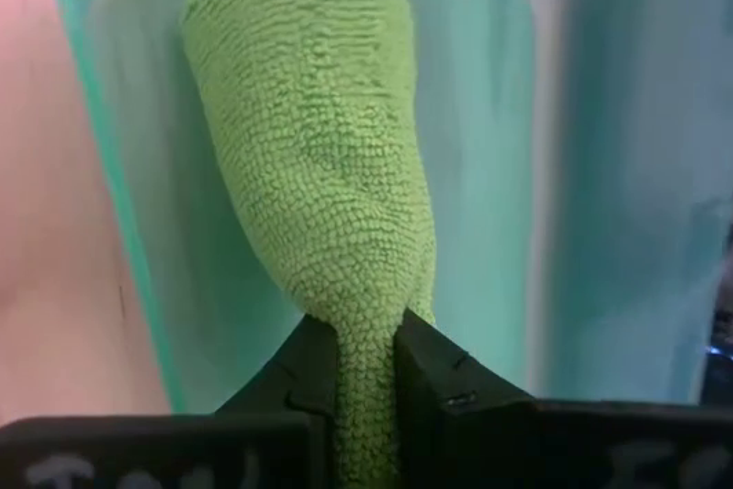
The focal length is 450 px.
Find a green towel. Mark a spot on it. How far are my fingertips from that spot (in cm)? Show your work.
Where the fingertips would meet: at (347, 319), depth ≈ 10.9 cm
Green towel: at (301, 55), depth ≈ 9.4 cm
Forward = object depth - fingertip depth = 9.4 - 10.9 = -1.5 cm
Right of the fingertips ≈ -1.1 cm
Down from the fingertips ≈ -5.8 cm
Straight-line distance = √(forward² + right² + down²) = √((-1.5)² + (-1.1)² + (-5.8)²) = 6.1 cm
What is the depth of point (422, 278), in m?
0.10
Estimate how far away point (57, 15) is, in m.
0.10
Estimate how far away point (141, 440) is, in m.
0.04
